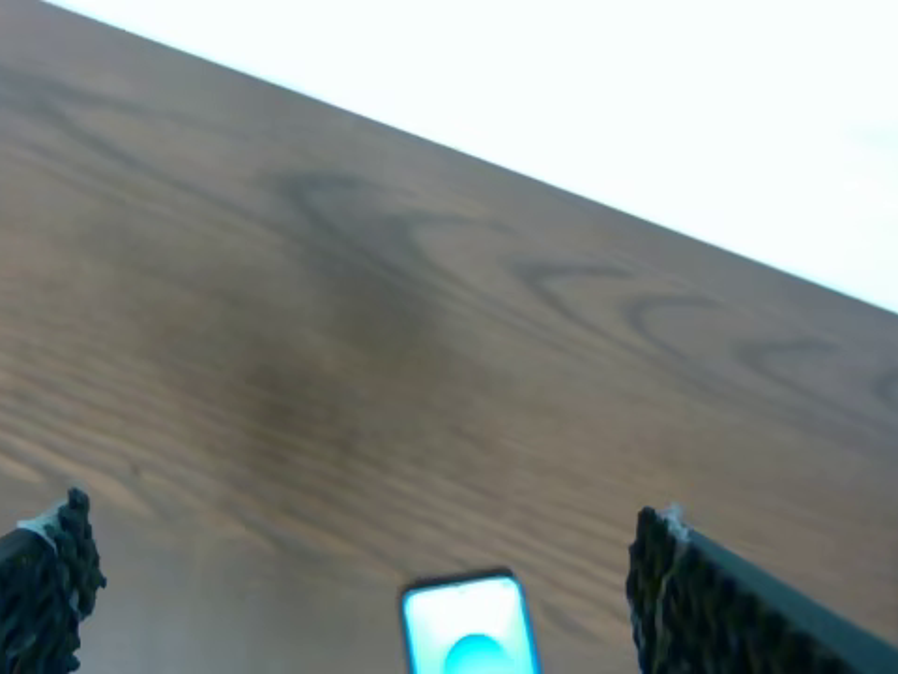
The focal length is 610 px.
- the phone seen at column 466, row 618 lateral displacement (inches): right by 2.2
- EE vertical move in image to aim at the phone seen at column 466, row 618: down
